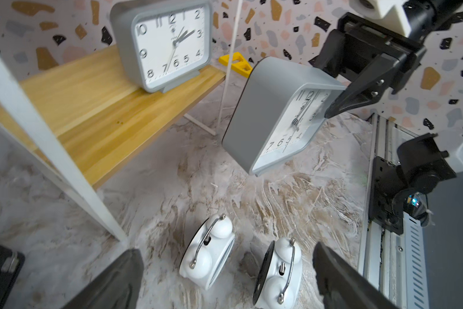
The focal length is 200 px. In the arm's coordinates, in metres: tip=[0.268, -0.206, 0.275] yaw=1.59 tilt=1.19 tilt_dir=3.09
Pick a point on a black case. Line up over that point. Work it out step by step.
Black case: at (1, 266)
Where the gripper would land: (199, 305)
Offset right in the image ~ -0.251 m
Offset up in the image ~ 0.031 m
Image right, in the arm's axes = (cos(yaw), sin(yaw)) = (cos(1.59), sin(1.59)) = (-0.019, 1.000)
Image up, in the arm's axes = (-sin(yaw), cos(yaw)) = (-1.000, -0.019)
Move = offset right * image right + offset up * image up = -0.251 * (-0.019, 1.000) + 0.031 * (-1.000, -0.019) = (-0.026, -0.252) m
Goal = tip + move = (0.268, -0.206) + (-0.026, -0.252) = (0.242, -0.458) m
Length of the move = sqrt((-0.026)**2 + (-0.252)**2) = 0.253 m
Lined up before the move (within 0.02 m)? 0.253 >= 0.02, so no
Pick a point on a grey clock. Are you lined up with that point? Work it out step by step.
Grey clock: at (162, 27)
Where the gripper would land: (199, 305)
Offset right in the image ~ -0.085 m
Offset up in the image ~ 0.252 m
Image right, in the arm's axes = (cos(yaw), sin(yaw)) = (cos(1.59), sin(1.59)) = (-0.019, 1.000)
Image up, in the arm's axes = (-sin(yaw), cos(yaw)) = (-1.000, -0.019)
Move = offset right * image right + offset up * image up = -0.085 * (-0.019, 1.000) + 0.252 * (-1.000, -0.019) = (-0.250, -0.090) m
Goal = tip + move = (0.268, -0.206) + (-0.250, -0.090) = (0.018, -0.296) m
Length of the move = sqrt((-0.250)**2 + (-0.090)**2) = 0.266 m
Lined up (within 0.02 m)? 0.266 >= 0.02, so no
